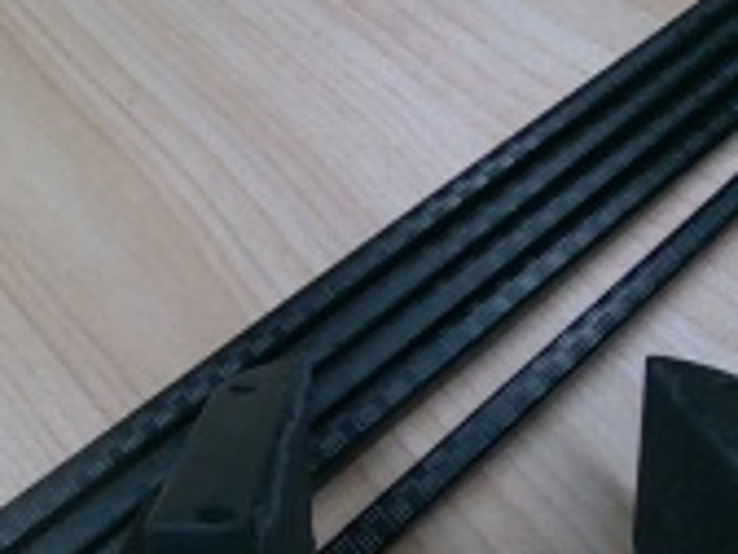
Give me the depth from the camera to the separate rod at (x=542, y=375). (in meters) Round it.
0.12 m

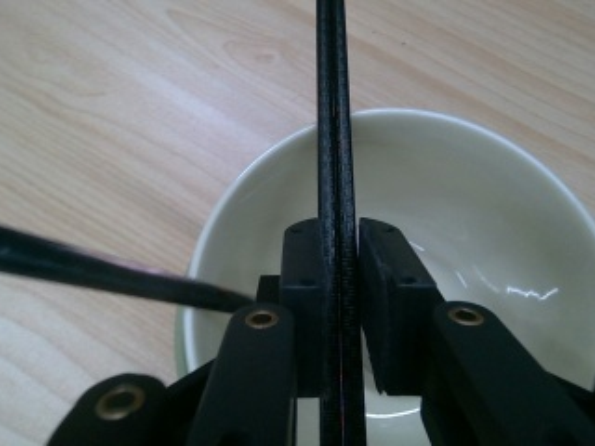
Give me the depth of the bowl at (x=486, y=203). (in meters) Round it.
0.14 m

